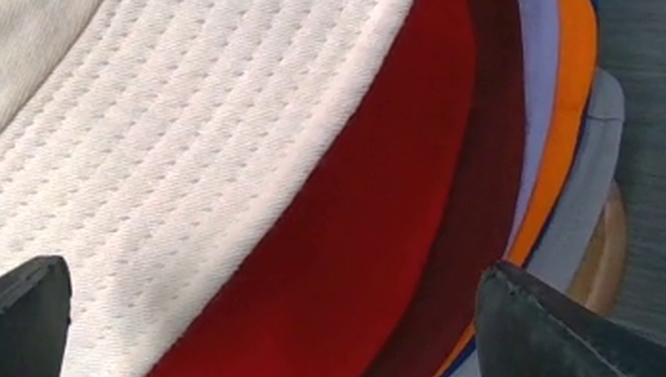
How far is the point at <101, 33> located from the point at <118, 372> in cm?
=> approx. 7.3 cm
How far off is the point at <482, 39> from whoever took this picture in cm?
=> approx. 25.1 cm
What distance is the point at <40, 29> from the camera at in cm?
=> approx. 17.1 cm
From the camera's point of view, is the point at <594, 305> or the point at <556, 248> farther away?
=> the point at <594, 305>
